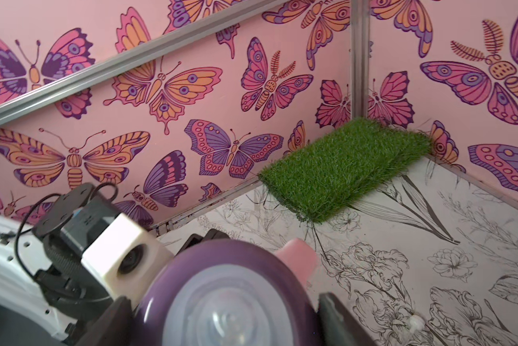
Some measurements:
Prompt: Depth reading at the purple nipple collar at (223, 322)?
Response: 8.6 cm.

